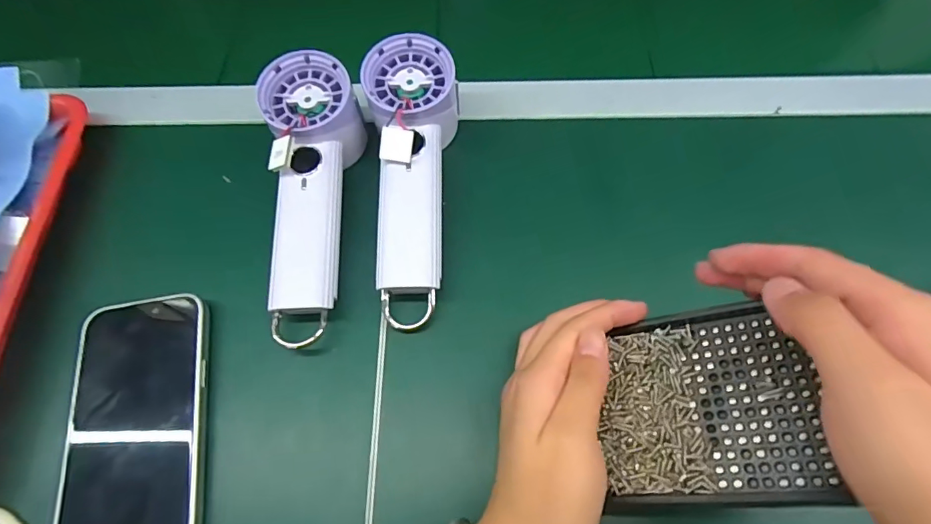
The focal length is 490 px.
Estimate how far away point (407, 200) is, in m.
0.31
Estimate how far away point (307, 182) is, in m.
0.31
